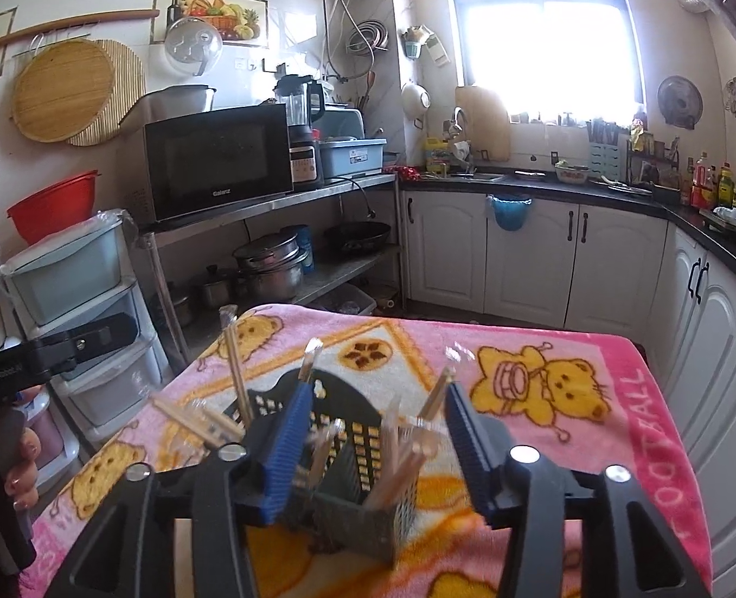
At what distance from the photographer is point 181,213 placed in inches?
28.51

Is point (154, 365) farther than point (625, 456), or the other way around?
point (154, 365)

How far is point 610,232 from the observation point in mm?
1075

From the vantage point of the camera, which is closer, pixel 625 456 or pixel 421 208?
pixel 625 456

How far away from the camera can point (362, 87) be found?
63.33 inches

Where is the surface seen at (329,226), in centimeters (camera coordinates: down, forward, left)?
(-38.8, 174.2, 20.6)

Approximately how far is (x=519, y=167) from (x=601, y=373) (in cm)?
162.0

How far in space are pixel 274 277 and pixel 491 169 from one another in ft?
4.576

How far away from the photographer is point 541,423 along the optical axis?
0.361 meters

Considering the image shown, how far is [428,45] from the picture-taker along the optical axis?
5.239 ft

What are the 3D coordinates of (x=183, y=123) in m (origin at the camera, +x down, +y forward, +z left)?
(-0.436, 0.650, 0.460)

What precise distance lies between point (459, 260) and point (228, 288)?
1.038 metres

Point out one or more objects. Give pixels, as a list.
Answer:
- sticks (235, 368)

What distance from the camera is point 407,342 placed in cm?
57.3

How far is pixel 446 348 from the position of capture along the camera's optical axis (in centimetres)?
54.1

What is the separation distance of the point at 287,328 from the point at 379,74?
5.391ft

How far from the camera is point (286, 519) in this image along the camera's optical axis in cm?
26.4

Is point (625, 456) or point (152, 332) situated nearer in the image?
point (625, 456)
